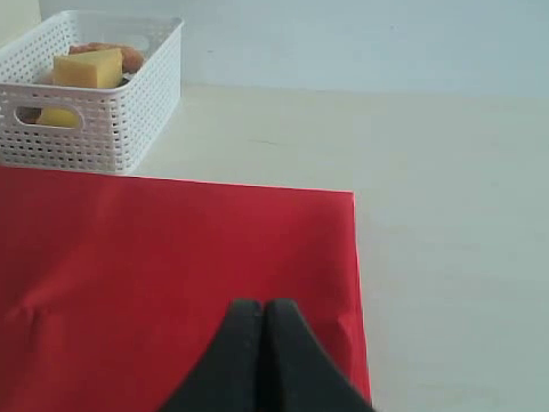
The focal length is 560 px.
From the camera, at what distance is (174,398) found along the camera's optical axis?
80mm

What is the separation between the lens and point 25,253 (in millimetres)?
389

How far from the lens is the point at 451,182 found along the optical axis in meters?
0.511

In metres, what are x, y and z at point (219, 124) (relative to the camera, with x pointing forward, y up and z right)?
(0.599, 0.087, -0.059)

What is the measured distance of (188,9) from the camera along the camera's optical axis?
2.077 ft

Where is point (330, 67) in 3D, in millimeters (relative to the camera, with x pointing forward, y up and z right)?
(661, 163, 66)

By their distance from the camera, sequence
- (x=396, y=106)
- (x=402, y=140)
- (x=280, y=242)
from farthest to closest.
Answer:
(x=396, y=106), (x=402, y=140), (x=280, y=242)

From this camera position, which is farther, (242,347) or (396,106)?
(396,106)

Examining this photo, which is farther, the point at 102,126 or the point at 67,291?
the point at 102,126

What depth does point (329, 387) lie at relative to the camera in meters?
0.083

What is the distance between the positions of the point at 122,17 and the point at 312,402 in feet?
2.044

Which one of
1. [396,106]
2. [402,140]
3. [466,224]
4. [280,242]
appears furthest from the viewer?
[396,106]

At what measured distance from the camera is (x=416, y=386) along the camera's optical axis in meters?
0.330

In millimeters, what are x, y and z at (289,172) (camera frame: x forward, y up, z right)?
(520, 31, 14)

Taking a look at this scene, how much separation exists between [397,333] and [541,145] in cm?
31.5

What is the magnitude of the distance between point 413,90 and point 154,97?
0.311 meters

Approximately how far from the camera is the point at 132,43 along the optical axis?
640 millimetres

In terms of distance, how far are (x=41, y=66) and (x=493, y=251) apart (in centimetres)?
46.8

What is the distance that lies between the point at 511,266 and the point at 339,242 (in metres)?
0.126

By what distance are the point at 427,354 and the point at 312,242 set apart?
0.112m

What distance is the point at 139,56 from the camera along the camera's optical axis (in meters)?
0.573

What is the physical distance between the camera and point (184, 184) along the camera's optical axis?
0.466 m

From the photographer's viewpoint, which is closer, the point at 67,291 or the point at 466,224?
the point at 67,291
